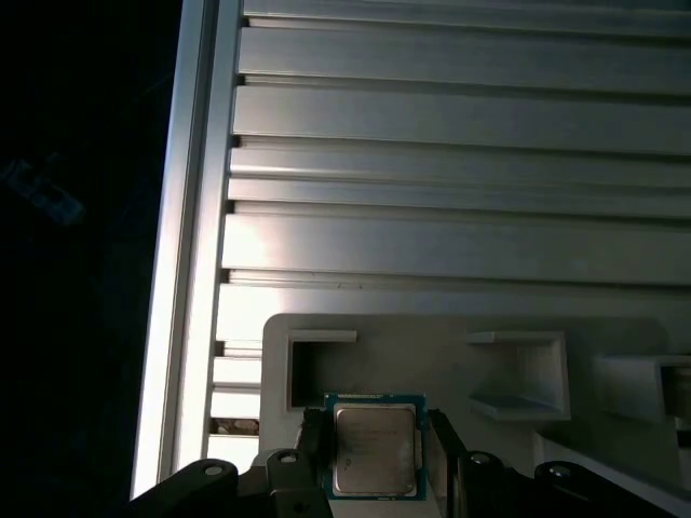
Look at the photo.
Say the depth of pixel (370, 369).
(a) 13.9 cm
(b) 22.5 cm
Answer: (b) 22.5 cm
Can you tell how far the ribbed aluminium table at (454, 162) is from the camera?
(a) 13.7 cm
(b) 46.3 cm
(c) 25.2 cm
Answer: (c) 25.2 cm
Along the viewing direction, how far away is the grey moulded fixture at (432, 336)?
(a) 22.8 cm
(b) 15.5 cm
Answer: (a) 22.8 cm
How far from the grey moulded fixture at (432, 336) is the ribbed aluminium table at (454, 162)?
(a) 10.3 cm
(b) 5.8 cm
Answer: (a) 10.3 cm
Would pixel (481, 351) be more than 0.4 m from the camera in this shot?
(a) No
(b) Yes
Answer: (a) No
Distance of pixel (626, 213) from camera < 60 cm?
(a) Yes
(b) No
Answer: (a) Yes
